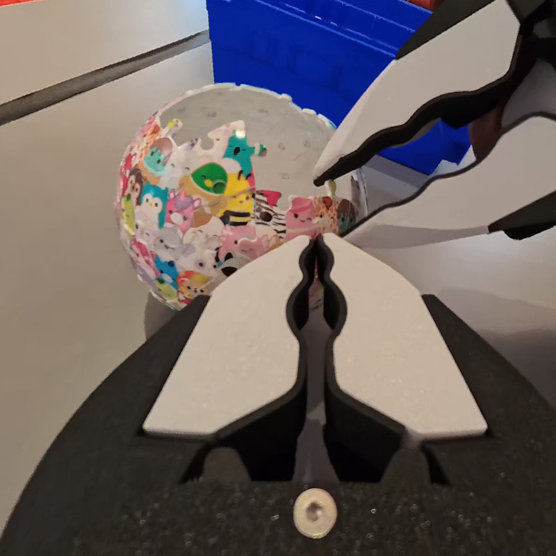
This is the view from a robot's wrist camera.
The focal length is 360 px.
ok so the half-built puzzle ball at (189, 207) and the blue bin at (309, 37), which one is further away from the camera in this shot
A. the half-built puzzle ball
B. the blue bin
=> B. the blue bin
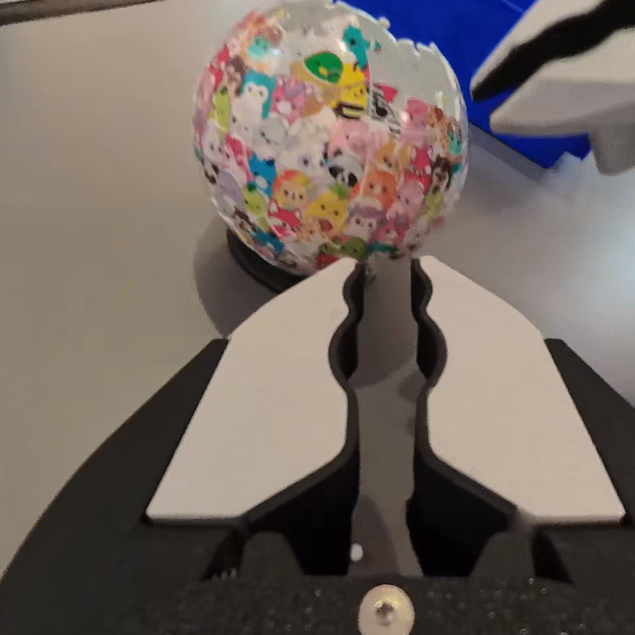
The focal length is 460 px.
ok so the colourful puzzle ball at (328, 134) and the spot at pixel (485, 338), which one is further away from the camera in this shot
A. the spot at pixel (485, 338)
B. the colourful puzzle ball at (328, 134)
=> B. the colourful puzzle ball at (328, 134)
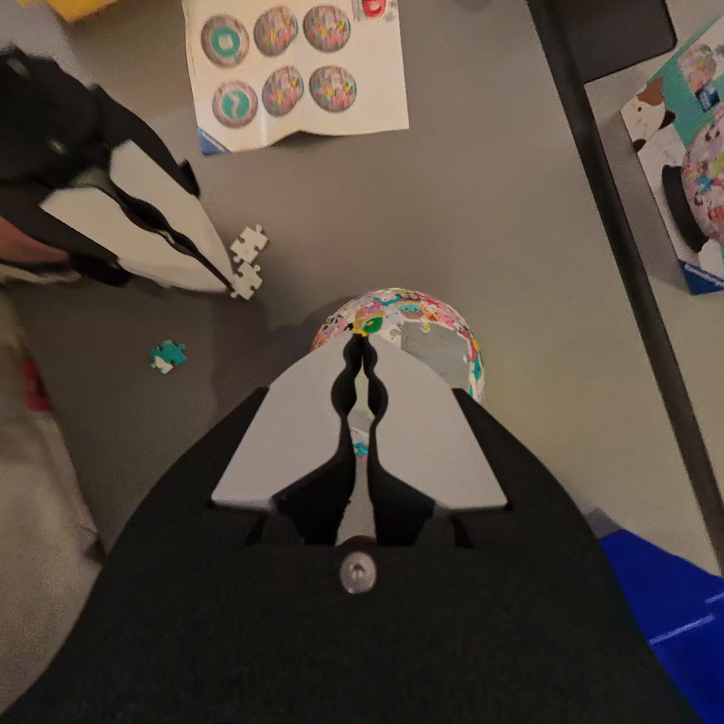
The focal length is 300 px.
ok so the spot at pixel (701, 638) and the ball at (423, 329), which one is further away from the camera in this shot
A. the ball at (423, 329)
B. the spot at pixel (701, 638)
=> B. the spot at pixel (701, 638)
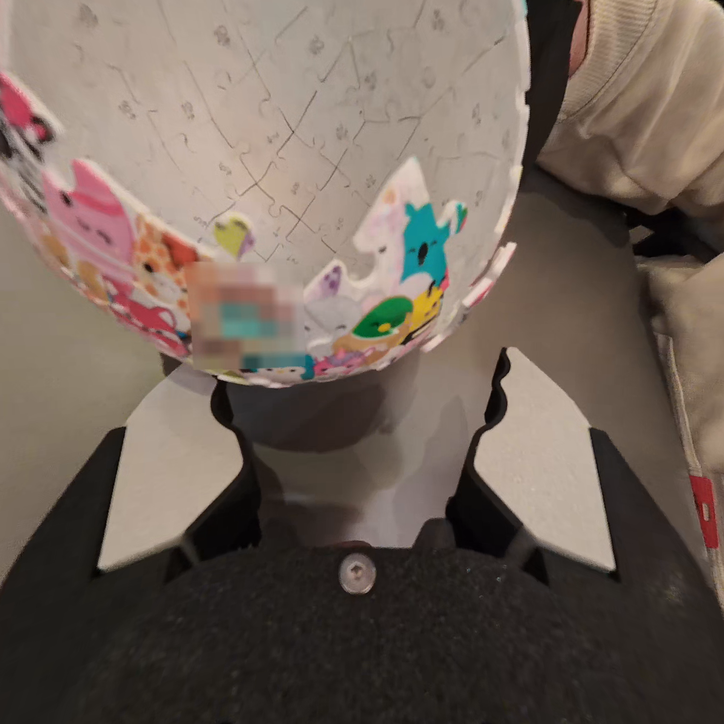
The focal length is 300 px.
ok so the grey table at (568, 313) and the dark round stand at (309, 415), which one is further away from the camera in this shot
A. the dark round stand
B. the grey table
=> B. the grey table
